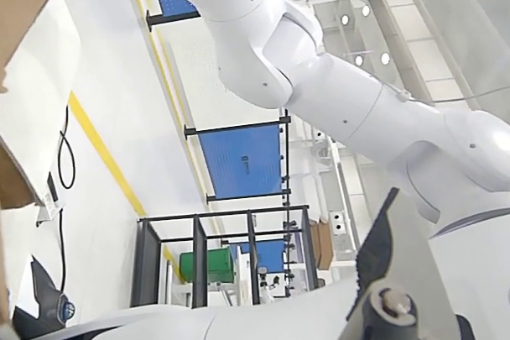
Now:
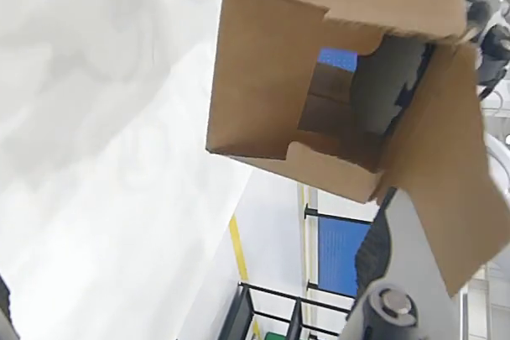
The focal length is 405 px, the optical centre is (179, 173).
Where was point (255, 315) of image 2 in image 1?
[163, 243]
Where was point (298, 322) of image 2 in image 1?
[201, 237]
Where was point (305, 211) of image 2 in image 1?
[185, 132]
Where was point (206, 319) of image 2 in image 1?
[115, 264]
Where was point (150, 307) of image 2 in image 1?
out of view
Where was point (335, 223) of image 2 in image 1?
[215, 135]
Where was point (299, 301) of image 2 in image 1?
[199, 217]
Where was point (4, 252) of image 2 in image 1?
out of view
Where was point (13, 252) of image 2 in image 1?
out of view
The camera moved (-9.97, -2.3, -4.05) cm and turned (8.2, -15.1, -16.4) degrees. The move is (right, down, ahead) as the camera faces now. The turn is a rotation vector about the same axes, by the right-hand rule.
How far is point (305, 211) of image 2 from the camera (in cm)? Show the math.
In image 1: (185, 132)
Lens distortion: small
Without the rotation = (185, 132) rotated by (-8.2, 15.1, 16.4) degrees = (297, 208)
Disparity in x = 297 - 305 = -8 px, too small to triangulate
Depth ≈ 401.7 cm
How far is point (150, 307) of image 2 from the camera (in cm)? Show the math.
In image 1: out of view, so can't triangulate
Depth ≈ 37.7 cm
